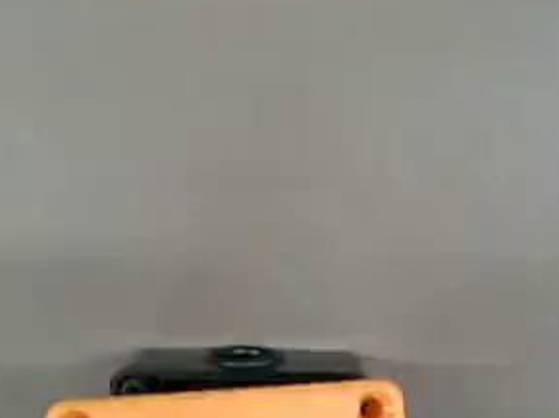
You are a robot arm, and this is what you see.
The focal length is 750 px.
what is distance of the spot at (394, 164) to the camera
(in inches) Approx. 9 inches.
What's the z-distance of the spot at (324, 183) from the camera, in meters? Approx. 0.23 meters.
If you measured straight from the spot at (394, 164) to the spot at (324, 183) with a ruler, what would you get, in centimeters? Approx. 2 centimeters.
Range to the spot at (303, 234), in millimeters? Approx. 226 millimeters.
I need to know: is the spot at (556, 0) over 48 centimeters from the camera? No.
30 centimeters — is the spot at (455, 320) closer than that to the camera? Yes.
